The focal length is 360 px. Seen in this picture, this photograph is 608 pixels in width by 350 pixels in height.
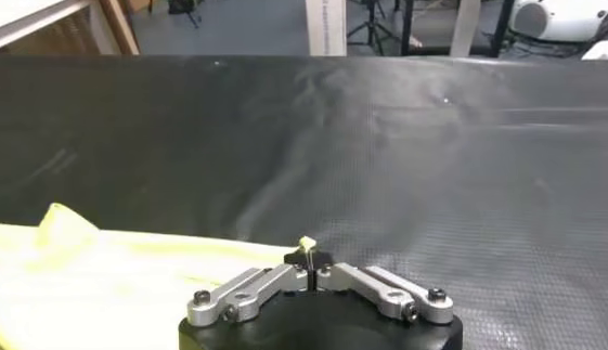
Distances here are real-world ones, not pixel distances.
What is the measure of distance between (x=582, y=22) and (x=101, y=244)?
9.059 feet

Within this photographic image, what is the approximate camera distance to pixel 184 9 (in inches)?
130.77

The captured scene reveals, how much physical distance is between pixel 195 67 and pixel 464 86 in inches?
12.79

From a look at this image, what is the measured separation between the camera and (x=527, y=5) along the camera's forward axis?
85.78 inches

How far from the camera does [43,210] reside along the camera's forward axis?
280 millimetres

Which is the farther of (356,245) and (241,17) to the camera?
(241,17)

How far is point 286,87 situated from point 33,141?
0.275 meters

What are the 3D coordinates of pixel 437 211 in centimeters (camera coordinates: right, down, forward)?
(9.3, 2.6, 25.2)

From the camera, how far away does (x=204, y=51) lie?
2644 mm

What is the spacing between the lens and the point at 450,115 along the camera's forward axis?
0.338 m

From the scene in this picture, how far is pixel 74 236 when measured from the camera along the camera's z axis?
9.67 inches

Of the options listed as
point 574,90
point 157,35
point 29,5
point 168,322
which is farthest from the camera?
point 157,35

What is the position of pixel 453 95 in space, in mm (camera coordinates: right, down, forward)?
(150, -79, 362)

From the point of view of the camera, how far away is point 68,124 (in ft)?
1.249

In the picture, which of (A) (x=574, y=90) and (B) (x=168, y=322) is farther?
(A) (x=574, y=90)

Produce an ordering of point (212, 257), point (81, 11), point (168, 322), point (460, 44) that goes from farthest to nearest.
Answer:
1. point (460, 44)
2. point (81, 11)
3. point (212, 257)
4. point (168, 322)

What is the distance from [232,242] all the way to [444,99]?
0.254 meters

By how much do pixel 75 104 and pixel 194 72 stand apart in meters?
0.146

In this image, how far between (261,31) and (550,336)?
2976 mm

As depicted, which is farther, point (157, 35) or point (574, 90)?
point (157, 35)

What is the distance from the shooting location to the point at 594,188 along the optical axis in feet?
0.847

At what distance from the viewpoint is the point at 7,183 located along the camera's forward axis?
1.018 feet

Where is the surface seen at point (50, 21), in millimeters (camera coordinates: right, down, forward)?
(-674, -409, 911)
